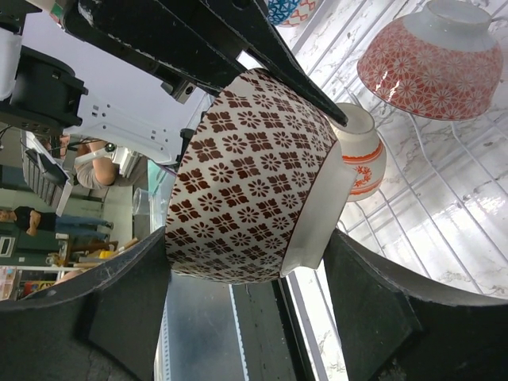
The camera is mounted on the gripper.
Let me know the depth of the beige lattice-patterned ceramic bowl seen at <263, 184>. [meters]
around 0.119 meters
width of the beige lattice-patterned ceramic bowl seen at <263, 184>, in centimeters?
around 6.9 centimeters
